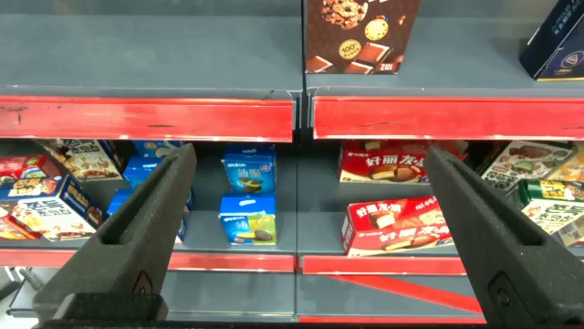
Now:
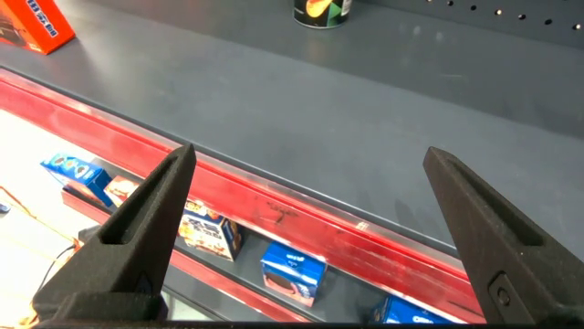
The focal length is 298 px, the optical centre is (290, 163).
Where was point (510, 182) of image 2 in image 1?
[229, 32]
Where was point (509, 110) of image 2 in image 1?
out of view
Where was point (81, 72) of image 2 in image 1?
out of view
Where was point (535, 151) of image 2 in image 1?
[252, 12]
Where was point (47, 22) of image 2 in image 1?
out of view
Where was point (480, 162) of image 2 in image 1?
[209, 26]
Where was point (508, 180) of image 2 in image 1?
[229, 31]
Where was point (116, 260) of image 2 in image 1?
on the gripper
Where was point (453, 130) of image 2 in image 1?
[193, 13]
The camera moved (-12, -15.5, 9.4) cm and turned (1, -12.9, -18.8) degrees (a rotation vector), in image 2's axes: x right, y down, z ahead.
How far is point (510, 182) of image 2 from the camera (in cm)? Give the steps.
Match in image 1: (229, 32)
Lens distortion: small
With the camera's turn undone = (229, 32) rotated by (-1, 12.9, 18.8) degrees = (340, 37)
Shift in x = 340 - 510 = -170 px
Pixels from centre = 340 - 290 = 50 px
Depth = (focal length · move right - pixels from centre · move ahead) / shift = (298 · (-12) - 50 · 9.4) / (-170) = (-3576 - 470) / (-170) = -4046 / (-170) = 23.8 cm
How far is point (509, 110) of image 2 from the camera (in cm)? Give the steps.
Match in image 1: out of view, so can't triangulate
Depth ≈ 28.5 cm
